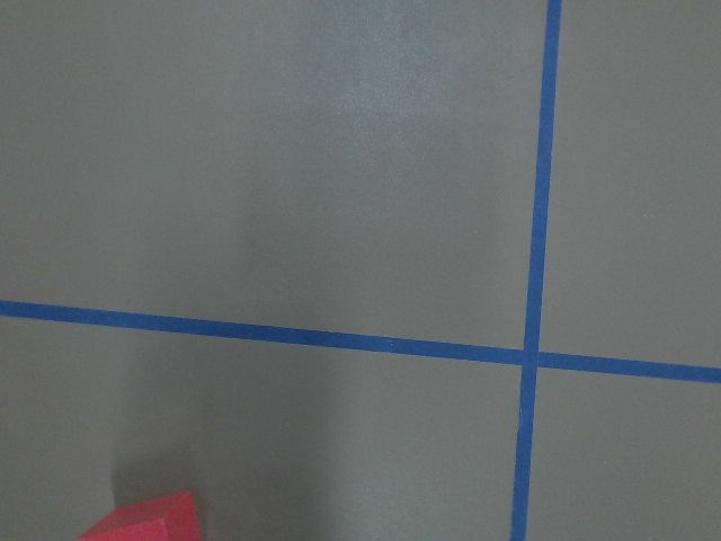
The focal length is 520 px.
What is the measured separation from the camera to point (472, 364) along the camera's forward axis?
344 millimetres

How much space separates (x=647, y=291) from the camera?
35.1 centimetres

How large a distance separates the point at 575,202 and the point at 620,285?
0.064 metres

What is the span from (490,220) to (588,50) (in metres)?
0.142

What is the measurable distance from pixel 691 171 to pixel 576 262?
10.4cm

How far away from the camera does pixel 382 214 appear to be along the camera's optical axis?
352mm

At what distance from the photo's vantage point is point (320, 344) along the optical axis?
343mm

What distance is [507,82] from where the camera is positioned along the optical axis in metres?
0.363

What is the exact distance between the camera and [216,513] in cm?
33.2

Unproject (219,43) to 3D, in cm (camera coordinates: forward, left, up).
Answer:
(36.0, 9.8, 15.6)

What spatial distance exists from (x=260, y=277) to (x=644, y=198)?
268 mm

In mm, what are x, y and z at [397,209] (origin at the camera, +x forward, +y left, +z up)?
(353, -25, 40)

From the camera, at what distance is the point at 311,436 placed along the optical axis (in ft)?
1.107

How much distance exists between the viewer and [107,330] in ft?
1.118

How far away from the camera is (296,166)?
354mm

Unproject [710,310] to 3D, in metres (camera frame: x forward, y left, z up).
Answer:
(0.351, -0.237, -0.028)

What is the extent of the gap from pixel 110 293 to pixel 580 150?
1.090ft

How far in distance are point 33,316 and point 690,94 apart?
1.553 ft
